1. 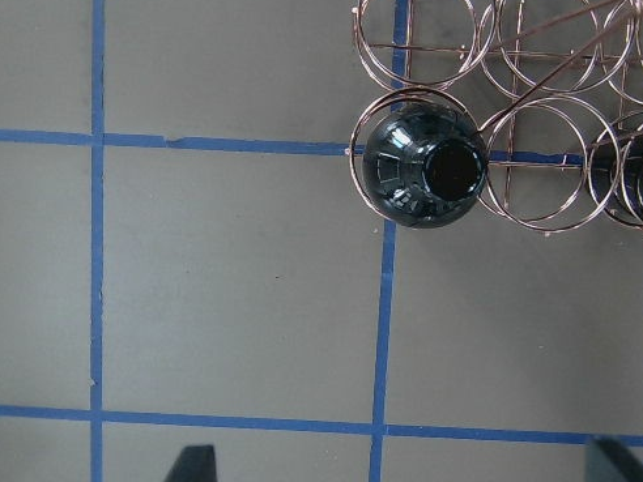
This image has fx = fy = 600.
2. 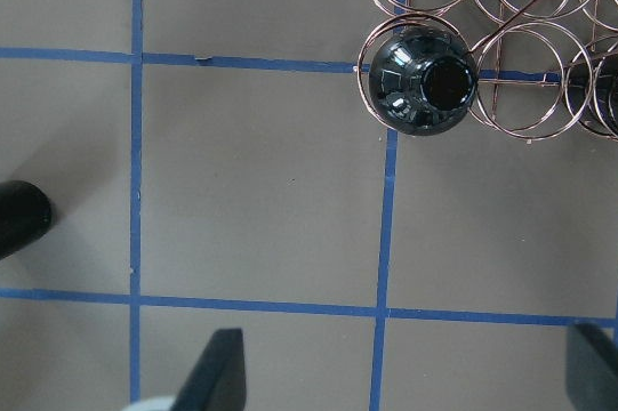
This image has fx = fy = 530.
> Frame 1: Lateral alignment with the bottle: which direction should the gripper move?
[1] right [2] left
[1]
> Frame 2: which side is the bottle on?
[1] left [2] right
[2]
